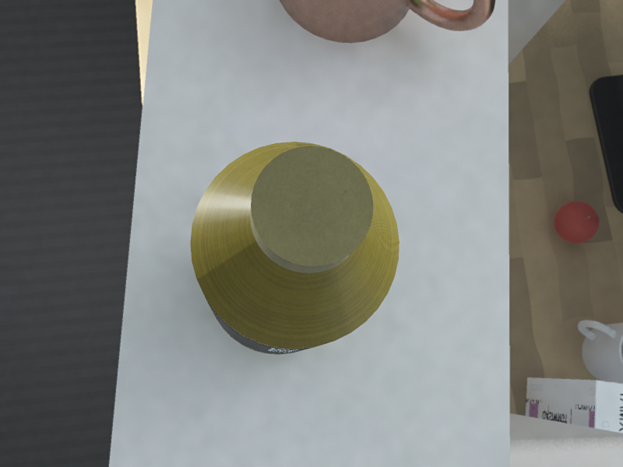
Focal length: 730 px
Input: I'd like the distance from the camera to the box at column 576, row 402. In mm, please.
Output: Around 878 millimetres.
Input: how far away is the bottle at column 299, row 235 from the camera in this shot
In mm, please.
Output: Around 175 millimetres.
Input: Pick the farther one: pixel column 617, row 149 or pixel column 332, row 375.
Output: Pixel column 617, row 149.
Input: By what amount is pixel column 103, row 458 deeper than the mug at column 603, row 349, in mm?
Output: Around 645 millimetres.
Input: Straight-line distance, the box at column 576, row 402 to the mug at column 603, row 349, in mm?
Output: Around 146 millimetres.
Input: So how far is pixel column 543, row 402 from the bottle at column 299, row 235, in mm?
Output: Around 888 millimetres.
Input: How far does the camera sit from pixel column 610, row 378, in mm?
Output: Around 1009 millimetres.
